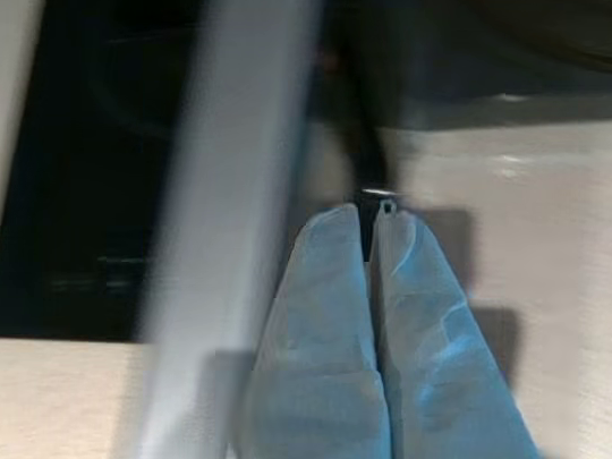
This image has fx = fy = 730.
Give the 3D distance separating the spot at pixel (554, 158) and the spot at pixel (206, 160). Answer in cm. About 33.4 centimetres
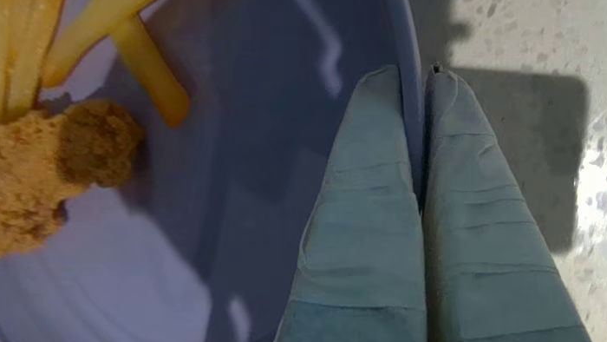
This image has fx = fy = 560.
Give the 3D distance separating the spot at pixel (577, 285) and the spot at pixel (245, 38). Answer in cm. About 13.2 centimetres
